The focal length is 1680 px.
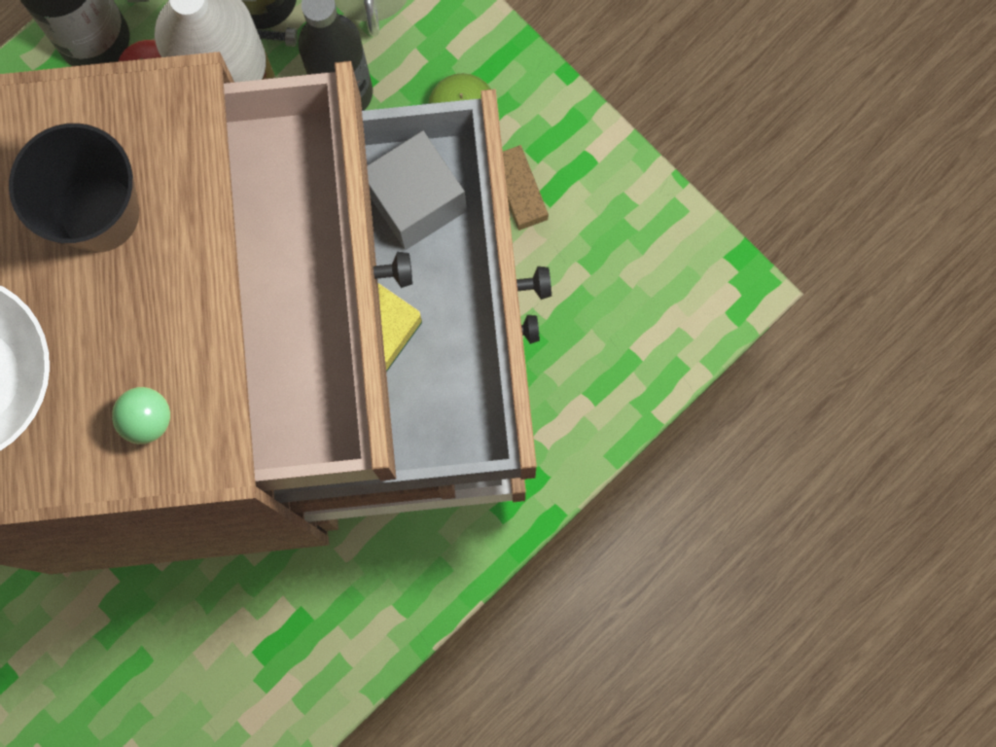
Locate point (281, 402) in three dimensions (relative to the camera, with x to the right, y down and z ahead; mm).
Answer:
(-166, 22, 1290)

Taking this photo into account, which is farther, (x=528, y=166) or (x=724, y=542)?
(x=724, y=542)

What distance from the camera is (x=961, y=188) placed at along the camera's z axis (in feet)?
8.097

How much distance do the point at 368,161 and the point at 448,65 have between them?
355 mm

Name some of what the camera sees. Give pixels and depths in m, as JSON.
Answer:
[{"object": "cup", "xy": [75, 188], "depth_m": 1.222}, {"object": "bottle", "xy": [333, 45], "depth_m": 1.563}]

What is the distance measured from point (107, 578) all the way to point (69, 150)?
0.598 m

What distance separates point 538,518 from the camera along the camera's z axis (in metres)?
1.659

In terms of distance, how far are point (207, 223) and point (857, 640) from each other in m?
1.427

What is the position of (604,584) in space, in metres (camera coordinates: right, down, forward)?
(0.150, 0.297, 2.375)

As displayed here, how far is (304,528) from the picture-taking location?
4.809 ft

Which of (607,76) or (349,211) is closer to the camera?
(349,211)

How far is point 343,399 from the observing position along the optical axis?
1.289 m

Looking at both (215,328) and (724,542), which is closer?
(215,328)

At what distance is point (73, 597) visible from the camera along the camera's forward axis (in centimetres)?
165.1

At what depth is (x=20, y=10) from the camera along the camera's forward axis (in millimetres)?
2529

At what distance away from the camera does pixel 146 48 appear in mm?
1686

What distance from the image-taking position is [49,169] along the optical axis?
3.891ft

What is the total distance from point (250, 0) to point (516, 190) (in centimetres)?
32.4
